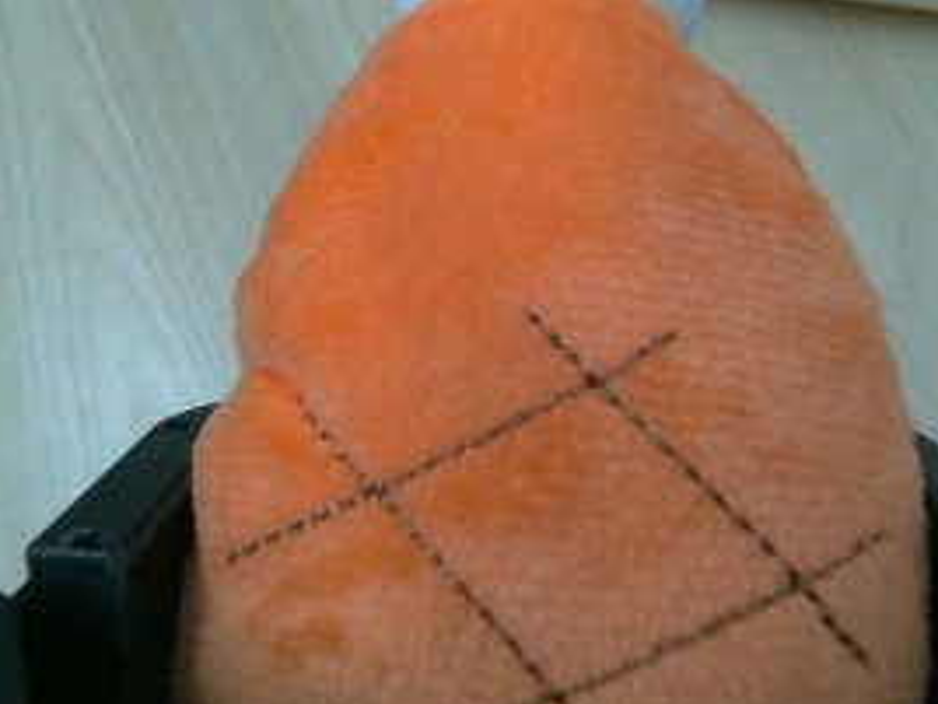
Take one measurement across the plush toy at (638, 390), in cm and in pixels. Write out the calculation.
Physical size ≈ 5.7 cm
Edges: (236, 390), (897, 390)
Size in pixels = 897 - 236 = 661 px
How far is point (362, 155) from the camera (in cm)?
6.6
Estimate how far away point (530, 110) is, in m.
0.063
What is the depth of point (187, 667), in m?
0.067
